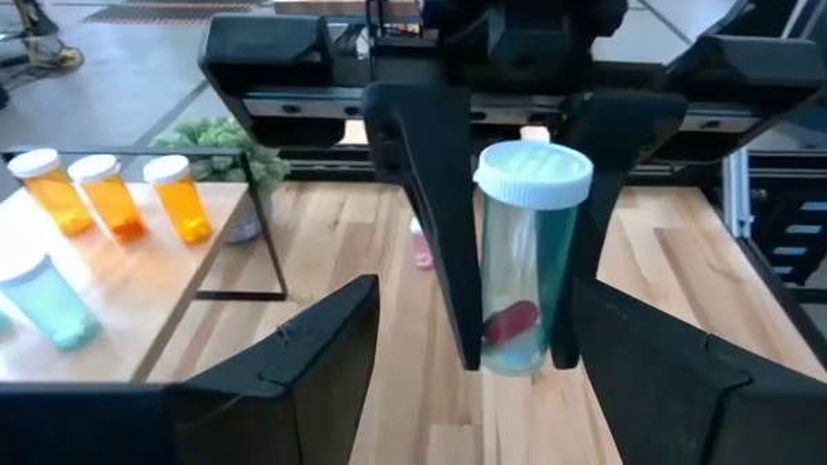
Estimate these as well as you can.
Operator: is the orange bottle @ x=167, y=169 left of your jaws? (yes/no)
Robot: Yes
Operator: Relative to the orange bottle @ x=167, y=169, tell me if the white-capped translucent green medicine bottle @ x=534, y=174 is right or left in the image.
Robot: right
Operator: Which way does the white-capped translucent green medicine bottle @ x=534, y=174 need to move relative to the camera to reach the orange bottle @ x=167, y=169, farther or closer?
Robot: farther
Operator: To move away from the white-capped translucent green medicine bottle @ x=534, y=174, should the gripper go up or down in the image?
Robot: down
